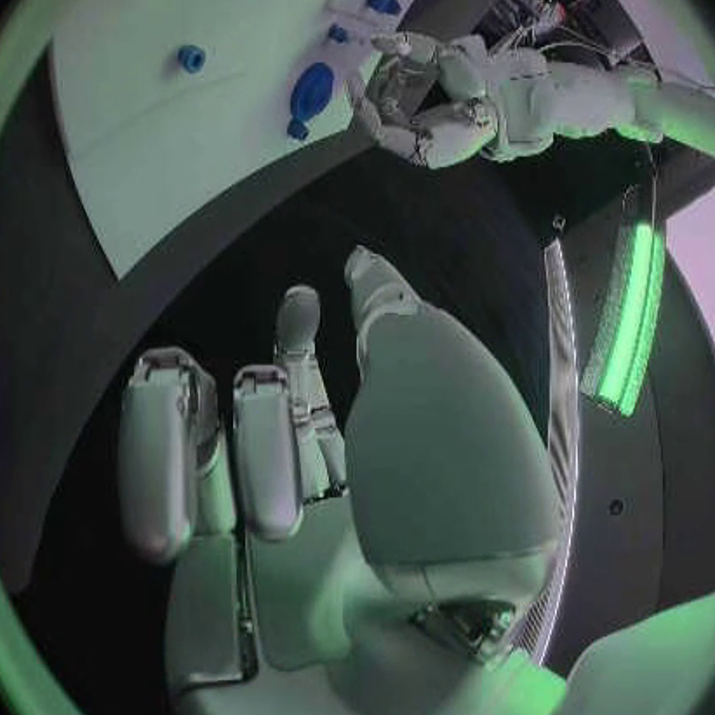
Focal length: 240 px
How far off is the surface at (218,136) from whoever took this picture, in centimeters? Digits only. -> 14.7
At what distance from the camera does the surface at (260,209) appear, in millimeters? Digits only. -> 310
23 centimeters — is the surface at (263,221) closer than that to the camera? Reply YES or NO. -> NO.
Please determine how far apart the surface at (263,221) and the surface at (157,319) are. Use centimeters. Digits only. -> 19.4
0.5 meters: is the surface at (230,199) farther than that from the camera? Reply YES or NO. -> NO.
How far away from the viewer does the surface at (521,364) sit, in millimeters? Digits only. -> 1359
